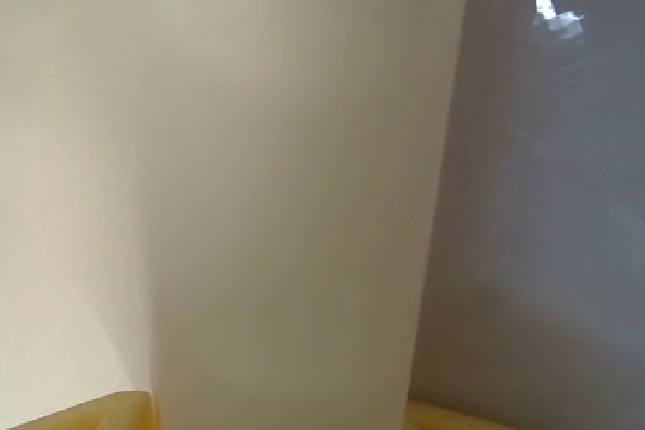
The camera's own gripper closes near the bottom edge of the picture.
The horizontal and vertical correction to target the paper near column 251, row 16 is 0.1 cm left and 5.8 cm up.
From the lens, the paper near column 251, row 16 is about 6.4 cm away.
